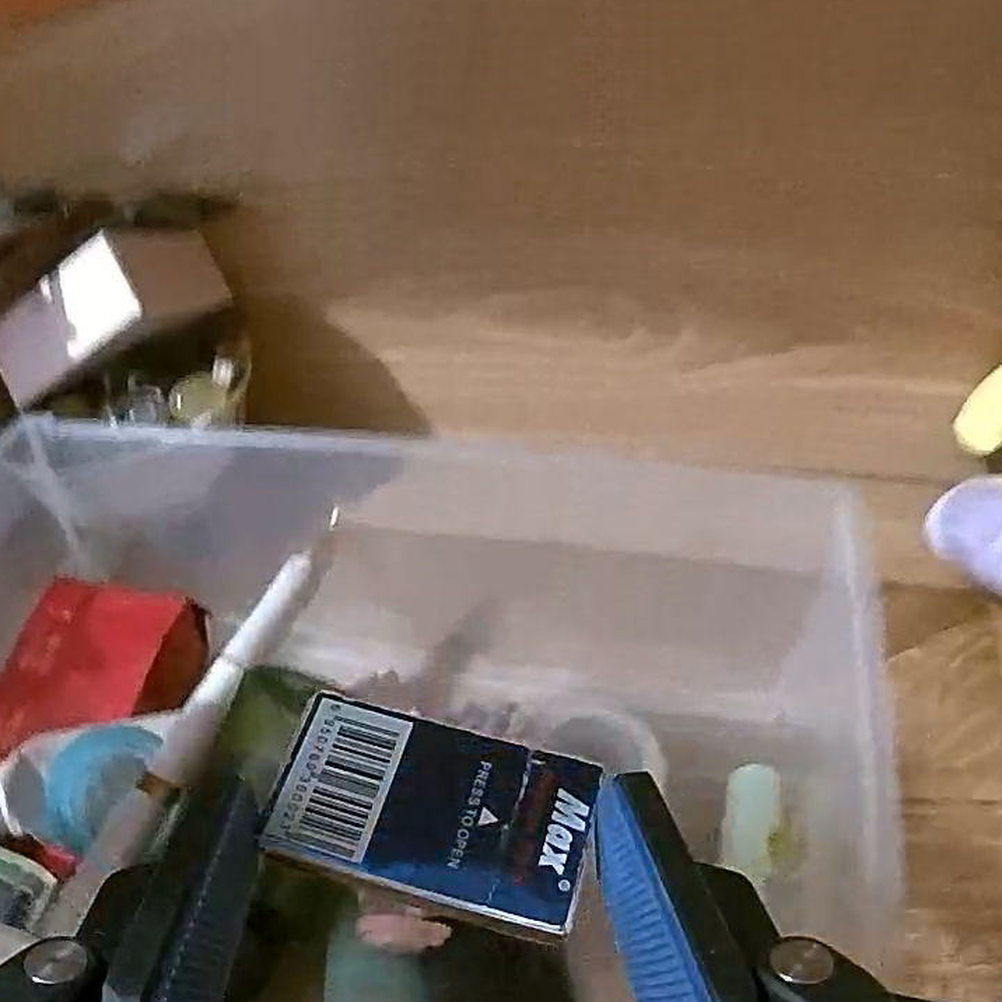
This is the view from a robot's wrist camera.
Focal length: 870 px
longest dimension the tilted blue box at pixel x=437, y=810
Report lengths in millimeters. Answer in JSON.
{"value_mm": 47}
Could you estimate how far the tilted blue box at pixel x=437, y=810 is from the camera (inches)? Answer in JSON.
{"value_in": 4.8}
